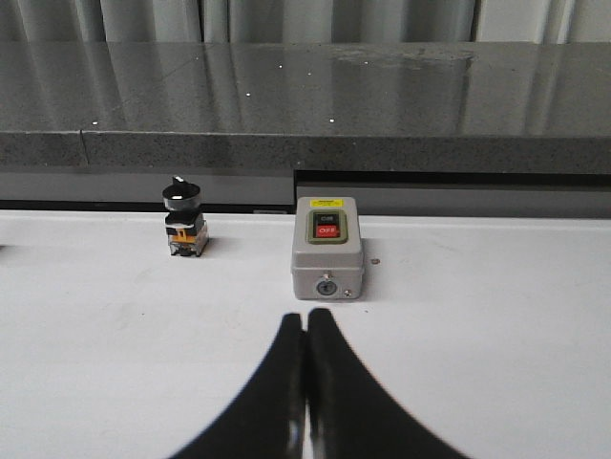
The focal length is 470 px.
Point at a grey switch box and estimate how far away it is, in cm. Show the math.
Location: (327, 268)
Opposite edges: (292, 248), (362, 248)
Apparent size = 362 - 292 = 70 px
Actual size: about 5.6 cm
Depth = focal length * actual size / apparent size = 470 * 5.6 / 70 = 37.6 cm
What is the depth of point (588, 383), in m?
0.32
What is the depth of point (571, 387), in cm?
31.4
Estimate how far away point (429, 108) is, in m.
0.56
